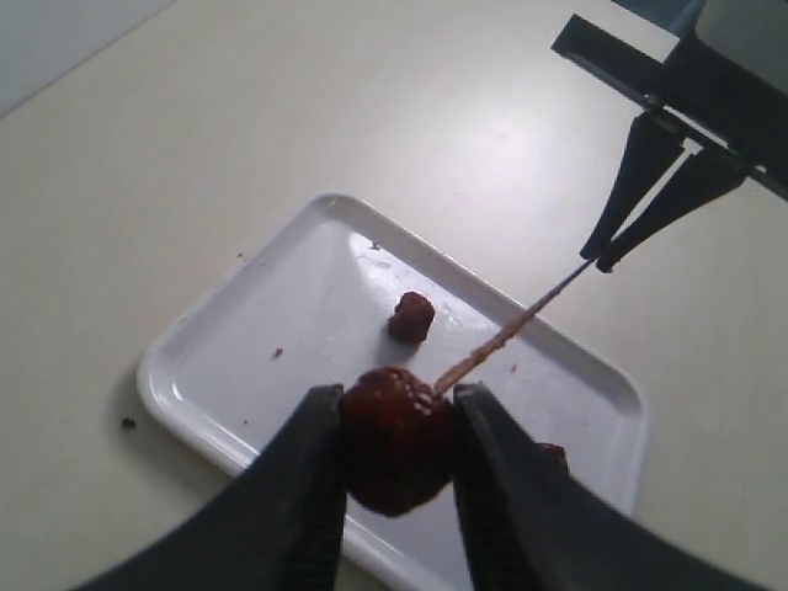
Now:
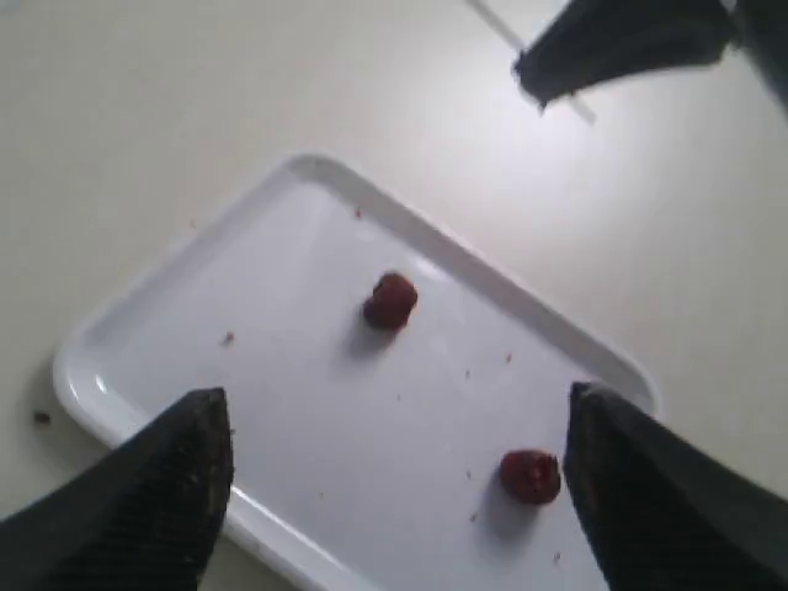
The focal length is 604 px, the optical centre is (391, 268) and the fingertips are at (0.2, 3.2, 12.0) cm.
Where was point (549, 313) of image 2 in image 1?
[548, 329]
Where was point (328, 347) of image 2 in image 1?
[361, 359]
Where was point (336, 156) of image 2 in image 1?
[355, 196]
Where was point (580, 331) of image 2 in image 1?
[573, 345]
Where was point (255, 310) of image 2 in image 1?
[297, 329]
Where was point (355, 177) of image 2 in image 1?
[371, 213]
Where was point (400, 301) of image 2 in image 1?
[420, 318]
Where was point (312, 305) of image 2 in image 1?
[344, 324]
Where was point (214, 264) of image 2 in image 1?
[260, 290]
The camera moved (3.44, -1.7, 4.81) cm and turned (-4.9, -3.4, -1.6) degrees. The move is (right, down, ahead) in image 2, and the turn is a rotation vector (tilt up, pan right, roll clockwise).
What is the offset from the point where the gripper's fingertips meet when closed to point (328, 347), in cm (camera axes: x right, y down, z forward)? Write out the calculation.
In image 1: (361, 359)
Lens distortion: small
Corrected for the turn = (361, 359) rotated by (4.9, 3.4, 1.6) degrees = (395, 306)
Disparity in x = 395 - 328 = 67 px
Pixels from centre = 395 - 391 = 4 px
Depth = (focal length * move right - pixels from centre * move ahead) / disparity = (604 * 3.44 - 4 * 4.81) / 67 = (2077.76 - 19.24) / 67 = 2058.52 / 67 = 30.7 cm
Right of the camera = (x - centre x) * depth / focal length = (328 - 391) * 30.7 / 604 = -3.2 cm
Down from the camera = (y - centre y) * depth / focal length = (347 - 268) * 30.7 / 604 = 4.0 cm
Offset = (right, down, depth) - fingertips = (-3.2, 4.0, 30.7) - (0.2, 3.2, 12.0) = (-3.4, 0.8, 18.7) cm
Between the fingers? no
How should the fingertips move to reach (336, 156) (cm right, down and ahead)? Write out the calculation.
In image 1: (355, 196)
Lens distortion: small
Corrected for the turn = (355, 196) rotated by (4.9, 3.4, 1.6) degrees = (393, 143)
Disparity in x = 393 - 336 = 57 px
Pixels from centre = 393 - 391 = 2 px
Depth = (focal length * move right - pixels from centre * move ahead) / disparity = (604 * 3.44 - 2 * 4.81) / 57 = (2077.76 - 9.62) / 57 = 2068.14 / 57 = 36.3 cm
Right of the camera = (x - centre x) * depth / focal length = (336 - 391) * 36.3 / 604 = -3.3 cm
Down from the camera = (y - centre y) * depth / focal length = (156 - 268) * 36.3 / 604 = -6.7 cm
Offset = (right, down, depth) - fingertips = (-3.3, -6.7, 36.3) - (0.2, 3.2, 12.0) = (-3.5, -9.9, 24.3) cm
Between the fingers? no
